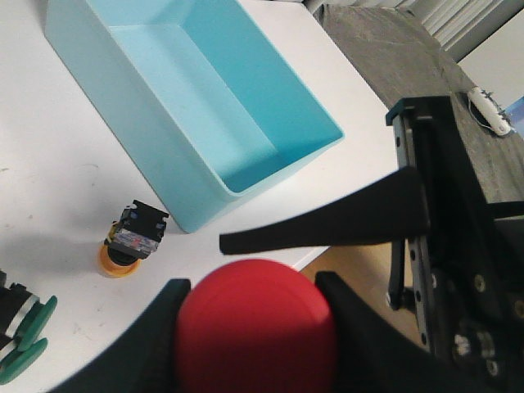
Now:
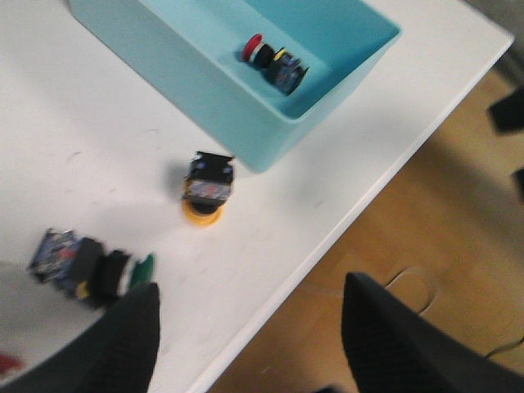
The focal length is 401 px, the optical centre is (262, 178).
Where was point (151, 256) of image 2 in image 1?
[54, 298]
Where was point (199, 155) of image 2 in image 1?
[135, 205]
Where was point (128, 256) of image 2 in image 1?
[30, 294]
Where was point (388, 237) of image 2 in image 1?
hidden
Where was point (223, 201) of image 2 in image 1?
[146, 254]
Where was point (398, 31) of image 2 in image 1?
[341, 136]
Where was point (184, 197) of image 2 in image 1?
[106, 242]
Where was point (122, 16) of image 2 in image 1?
[94, 52]
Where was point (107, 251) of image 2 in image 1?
[9, 283]
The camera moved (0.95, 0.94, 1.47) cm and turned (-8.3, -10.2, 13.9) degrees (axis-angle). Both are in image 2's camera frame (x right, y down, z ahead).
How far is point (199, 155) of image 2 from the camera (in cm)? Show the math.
Same point in image 1: (135, 205)
Lens distortion: small
Corrected for the turn = (135, 205) rotated by (8.3, 10.2, -13.9) degrees = (213, 167)
Shift in x = 213 − 199 = 14 px
Pixels from centre = 213 − 262 = -49 px
Depth = (focal length × move right − pixels from centre × move ahead) / shift = (401 × 0.95 − (-49) × 1.47) / 14 = (380.95 − (-72.03)) / 14 = 452.98 / 14 = 32.4 cm
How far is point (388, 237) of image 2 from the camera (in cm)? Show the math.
Same point in image 1: hidden, so can't triangulate
Depth ≈ 134.7 cm
